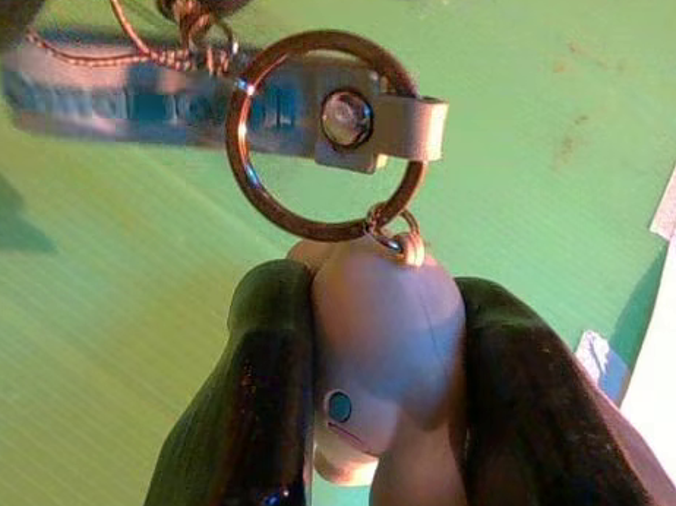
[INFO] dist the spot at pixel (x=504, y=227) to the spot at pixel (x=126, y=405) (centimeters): 12.3
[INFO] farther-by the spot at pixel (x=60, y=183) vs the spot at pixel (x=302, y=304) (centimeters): 7.0
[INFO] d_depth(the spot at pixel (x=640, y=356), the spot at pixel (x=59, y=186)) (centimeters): 2.9
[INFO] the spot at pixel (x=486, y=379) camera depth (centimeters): 7.5
